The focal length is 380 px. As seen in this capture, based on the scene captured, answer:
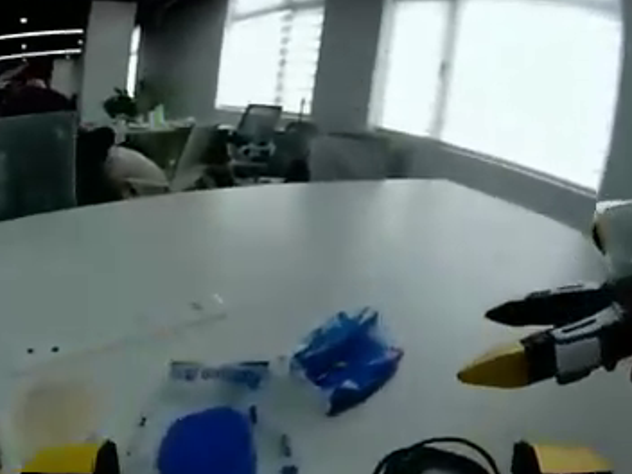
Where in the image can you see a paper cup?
(56, 404)

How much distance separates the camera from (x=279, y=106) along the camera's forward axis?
3185 mm

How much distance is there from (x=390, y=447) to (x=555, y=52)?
244.1 centimetres

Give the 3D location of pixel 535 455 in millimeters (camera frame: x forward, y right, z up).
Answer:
(79, 60, -59)

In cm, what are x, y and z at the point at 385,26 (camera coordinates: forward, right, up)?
(268.3, 52.4, 169.9)

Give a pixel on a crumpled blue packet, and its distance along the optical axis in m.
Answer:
(349, 356), 0.404 m

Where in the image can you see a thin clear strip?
(137,334)

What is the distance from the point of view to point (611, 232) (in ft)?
0.645

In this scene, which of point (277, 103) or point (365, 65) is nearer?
point (365, 65)

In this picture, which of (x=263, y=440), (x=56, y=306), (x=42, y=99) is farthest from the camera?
(x=42, y=99)

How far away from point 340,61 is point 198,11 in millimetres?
2961

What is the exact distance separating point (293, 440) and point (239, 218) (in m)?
0.563

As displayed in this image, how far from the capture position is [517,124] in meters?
2.095

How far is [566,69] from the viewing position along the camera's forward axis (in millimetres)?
1769

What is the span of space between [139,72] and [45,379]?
20.663 ft

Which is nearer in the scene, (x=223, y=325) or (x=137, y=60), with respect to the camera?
(x=223, y=325)

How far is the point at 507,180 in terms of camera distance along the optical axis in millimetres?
2147

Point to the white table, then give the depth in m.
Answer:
(370,234), 0.761 m

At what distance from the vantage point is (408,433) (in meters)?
0.307

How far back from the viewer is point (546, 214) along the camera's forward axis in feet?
6.462

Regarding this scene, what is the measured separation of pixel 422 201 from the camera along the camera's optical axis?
1.037 m
